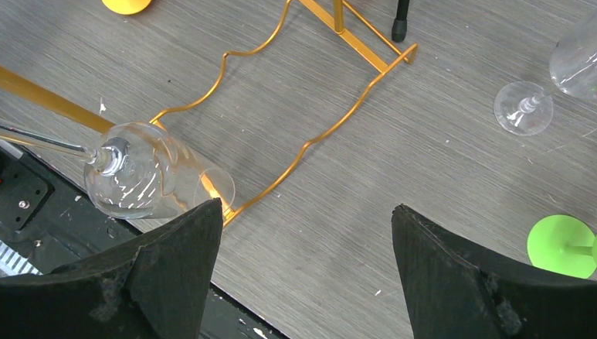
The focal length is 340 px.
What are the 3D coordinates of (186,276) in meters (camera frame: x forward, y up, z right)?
(0.110, -0.035, -0.037)

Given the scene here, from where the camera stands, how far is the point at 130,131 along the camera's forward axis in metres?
0.19

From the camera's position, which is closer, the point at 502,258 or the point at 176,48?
the point at 502,258

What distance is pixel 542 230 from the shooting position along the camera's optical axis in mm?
359

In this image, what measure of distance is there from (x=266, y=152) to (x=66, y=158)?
26.7cm

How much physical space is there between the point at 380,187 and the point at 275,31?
0.794 ft

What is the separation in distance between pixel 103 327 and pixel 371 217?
343 mm

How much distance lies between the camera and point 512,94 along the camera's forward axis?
39.1 centimetres

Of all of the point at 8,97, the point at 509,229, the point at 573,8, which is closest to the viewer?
the point at 509,229

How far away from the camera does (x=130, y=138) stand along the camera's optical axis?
0.614 ft

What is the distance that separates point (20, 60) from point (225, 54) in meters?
0.31

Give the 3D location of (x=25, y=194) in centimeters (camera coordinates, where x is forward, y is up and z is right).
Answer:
(43.3, -3.2, -34.7)

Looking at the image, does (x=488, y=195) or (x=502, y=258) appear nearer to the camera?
(x=502, y=258)

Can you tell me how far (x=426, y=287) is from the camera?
10.3cm

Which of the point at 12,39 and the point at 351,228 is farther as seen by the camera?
the point at 12,39

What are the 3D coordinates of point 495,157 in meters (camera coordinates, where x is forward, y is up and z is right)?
(0.382, 0.014, 0.231)

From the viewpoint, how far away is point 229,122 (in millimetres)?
429

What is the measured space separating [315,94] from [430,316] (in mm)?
351

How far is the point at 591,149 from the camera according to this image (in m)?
0.37

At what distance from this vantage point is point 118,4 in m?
0.47

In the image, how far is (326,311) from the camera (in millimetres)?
373

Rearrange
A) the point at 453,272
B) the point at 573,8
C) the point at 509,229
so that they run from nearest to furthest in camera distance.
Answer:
1. the point at 453,272
2. the point at 509,229
3. the point at 573,8

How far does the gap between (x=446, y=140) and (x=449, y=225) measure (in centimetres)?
10.0
